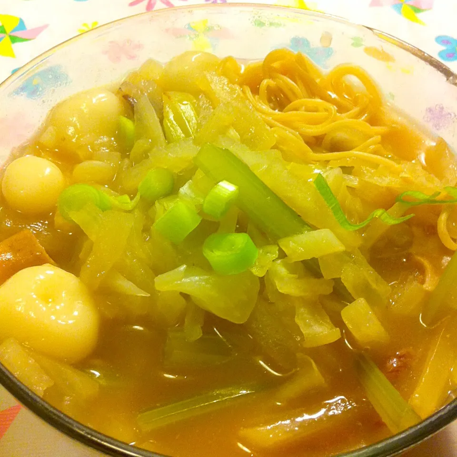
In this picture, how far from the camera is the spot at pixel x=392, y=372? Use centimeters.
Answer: 25.7
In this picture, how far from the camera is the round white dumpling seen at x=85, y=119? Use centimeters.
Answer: 31.6
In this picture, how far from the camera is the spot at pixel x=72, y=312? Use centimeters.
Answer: 25.5
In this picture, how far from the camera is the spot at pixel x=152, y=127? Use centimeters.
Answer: 29.8
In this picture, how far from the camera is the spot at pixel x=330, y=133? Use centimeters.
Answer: 31.7
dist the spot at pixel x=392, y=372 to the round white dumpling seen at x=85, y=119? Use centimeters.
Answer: 17.1
